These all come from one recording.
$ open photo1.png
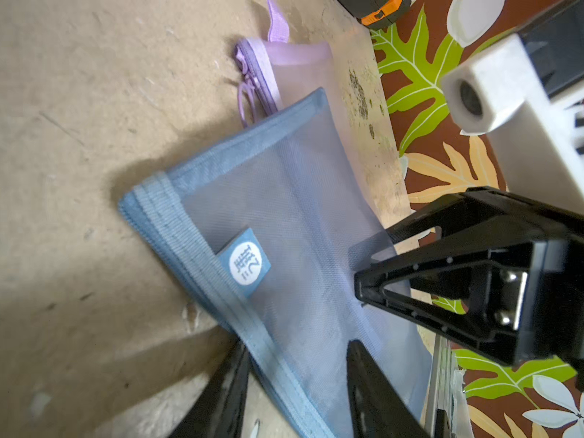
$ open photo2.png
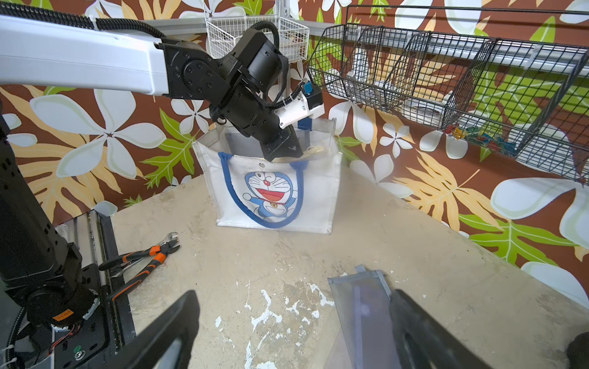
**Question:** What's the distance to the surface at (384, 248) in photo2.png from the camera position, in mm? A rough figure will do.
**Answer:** Somewhere near 519 millimetres.

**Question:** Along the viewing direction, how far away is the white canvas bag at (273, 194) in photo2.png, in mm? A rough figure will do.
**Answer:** Looks like 490 millimetres.

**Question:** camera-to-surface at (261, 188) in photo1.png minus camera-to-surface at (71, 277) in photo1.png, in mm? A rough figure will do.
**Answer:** Estimated 52 millimetres.

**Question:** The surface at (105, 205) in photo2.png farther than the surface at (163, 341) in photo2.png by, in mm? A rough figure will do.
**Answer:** Roughly 561 millimetres.

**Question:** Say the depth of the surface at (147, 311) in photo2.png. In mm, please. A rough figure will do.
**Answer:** 417 millimetres or so.

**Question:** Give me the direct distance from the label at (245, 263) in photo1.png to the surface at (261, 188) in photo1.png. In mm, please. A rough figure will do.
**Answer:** The distance is about 34 millimetres.

